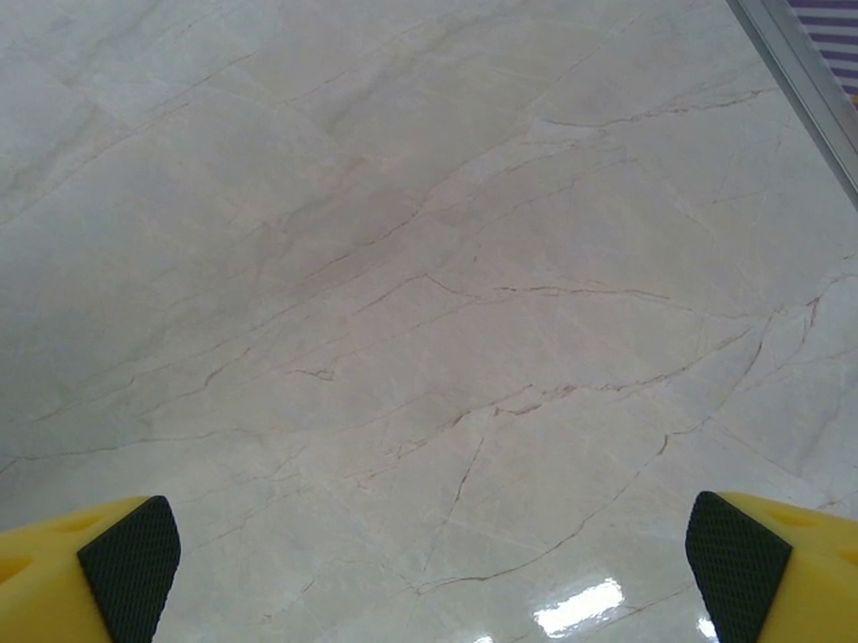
left or right to line up w/ the metal frame rail at 791,67?
Answer:
right
Estimate the vertical offset, in the gripper's frame, from the end-effector axis to the metal frame rail at 791,67. Give it in cm. Digits only. Count down as positive.
Answer:
-7.2
Project the fingertip-to-metal frame rail at 791,67 vector onto the approach axis: how long is it (cm)? Digits only.
Answer:
22.8
